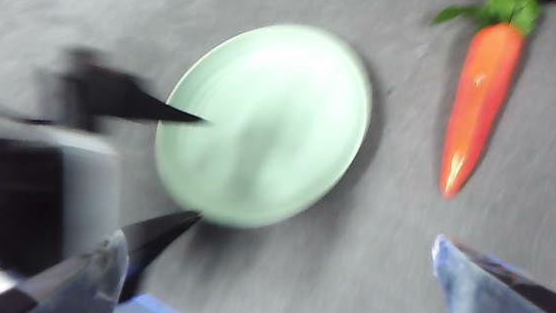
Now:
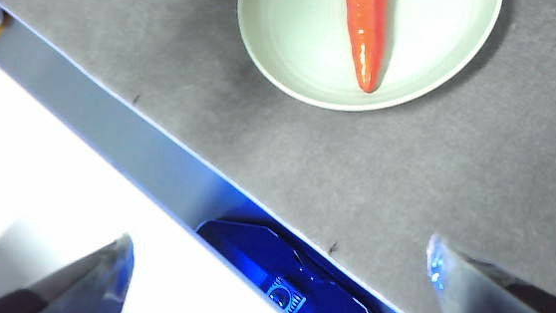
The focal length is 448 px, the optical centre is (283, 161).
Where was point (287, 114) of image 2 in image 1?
[209, 235]
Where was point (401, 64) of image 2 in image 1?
[299, 176]
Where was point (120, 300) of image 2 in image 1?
on the gripper
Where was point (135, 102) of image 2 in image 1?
hidden
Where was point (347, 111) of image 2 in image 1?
[260, 224]
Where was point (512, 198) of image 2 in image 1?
[410, 281]
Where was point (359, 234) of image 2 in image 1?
out of view
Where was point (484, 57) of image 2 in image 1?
[366, 159]
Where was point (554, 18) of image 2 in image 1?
[416, 119]
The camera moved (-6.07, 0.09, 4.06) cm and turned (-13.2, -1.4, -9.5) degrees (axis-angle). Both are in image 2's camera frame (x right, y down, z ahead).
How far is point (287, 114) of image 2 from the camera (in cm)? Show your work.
Same point in image 1: (209, 235)
Lens distortion: small
Without the rotation = (209, 235) rotated by (13.2, 1.4, 9.5) degrees = (218, 119)
Parallax in x = 218 − 287 = -69 px
Pixels from centre = 218 − 283 = -65 px
Depth = (focal length × move right − pixels from centre × move ahead) / parallax = (448 × (-6.07) − (-65) × 4.06) / (-69) = (-2719.36 − (-263.9)) / (-69) = -2455.46 / (-69) = 35.6 cm
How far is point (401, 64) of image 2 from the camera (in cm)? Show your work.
Same point in image 1: (299, 176)
Lens distortion: small
Without the rotation = (299, 176) rotated by (13.2, 1.4, 9.5) degrees = (316, 76)
Parallax in x = 316 − 401 = -85 px
Pixels from centre = 316 − 283 = 33 px
Depth = (focal length × move right − pixels from centre × move ahead) / parallax = (448 × (-6.07) − 33 × 4.06) / (-85) = (-2719.36 − 133.98) / (-85) = -2853.34 / (-85) = 33.6 cm
